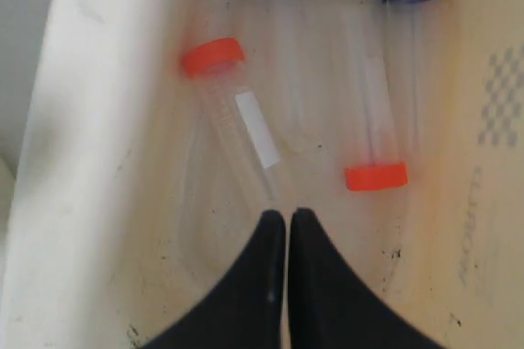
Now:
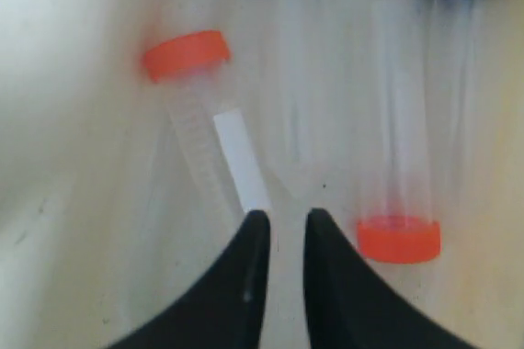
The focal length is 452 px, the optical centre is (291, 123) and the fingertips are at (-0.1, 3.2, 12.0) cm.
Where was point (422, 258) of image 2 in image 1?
[392, 183]
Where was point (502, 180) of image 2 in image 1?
[448, 129]
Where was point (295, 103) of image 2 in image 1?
[293, 87]
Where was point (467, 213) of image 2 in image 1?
[426, 155]
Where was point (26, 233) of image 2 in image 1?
[120, 167]
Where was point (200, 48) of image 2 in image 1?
[222, 50]
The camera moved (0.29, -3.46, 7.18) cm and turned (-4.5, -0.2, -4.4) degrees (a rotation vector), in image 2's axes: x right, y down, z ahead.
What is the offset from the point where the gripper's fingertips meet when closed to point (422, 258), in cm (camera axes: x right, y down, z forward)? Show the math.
Match in image 1: (392, 183)
Lens distortion: small
Without the rotation = (392, 183) rotated by (4.5, 0.2, 4.4) degrees = (389, 155)
Disparity in y = 155 - 258 = -103 px
Pixels from centre = 155 - 123 = 32 px
Depth = (focal length * move down - pixels from centre * move ahead) / disparity = (452 * (-3.46) - 32 * 7.18) / (-103) = (-1563.92 - 229.76) / (-103) = -1793.68 / (-103) = 17.4 cm
Right of the camera = (x - centre x) * depth / focal length = (422 - 291) * 17.4 / 452 = 5.0 cm
Down from the camera = (y - centre y) * depth / focal length = (258 - 123) * 17.4 / 452 = 5.2 cm
From the fingertips = (right, down, depth) - fingertips = (5.0, 5.2, 17.4) - (-0.1, 3.2, 12.0) = (5.1, 2.0, 5.4) cm
Between the fingers? no
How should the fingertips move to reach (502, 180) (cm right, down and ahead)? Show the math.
Match in image 1: (448, 129)
Lens distortion: small
Without the rotation = (448, 129) rotated by (4.5, 0.2, 4.4) degrees = (450, 106)
Disparity in y = 106 - 180 = -74 px
Pixels from centre = 106 - 123 = -17 px
Depth = (focal length * move down - pixels from centre * move ahead) / disparity = (452 * (-3.46) - (-17) * 7.18) / (-74) = (-1563.92 - (-122.06)) / (-74) = -1441.86 / (-74) = 19.5 cm
Right of the camera = (x - centre x) * depth / focal length = (502 - 291) * 19.5 / 452 = 9.1 cm
Down from the camera = (y - centre y) * depth / focal length = (180 - 123) * 19.5 / 452 = 2.5 cm
From the fingertips = (right, down, depth) - fingertips = (9.1, 2.5, 19.5) - (-0.1, 3.2, 12.0) = (9.2, -0.7, 7.5) cm
Between the fingers? no
